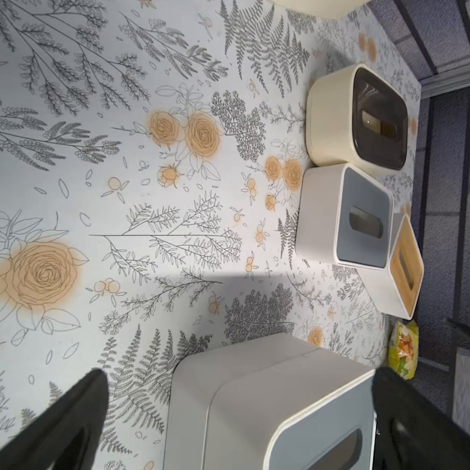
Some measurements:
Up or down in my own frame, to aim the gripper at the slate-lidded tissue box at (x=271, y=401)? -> down
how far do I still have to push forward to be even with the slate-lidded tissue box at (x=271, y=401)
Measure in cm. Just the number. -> 6.2
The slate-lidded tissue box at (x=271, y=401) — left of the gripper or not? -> No.
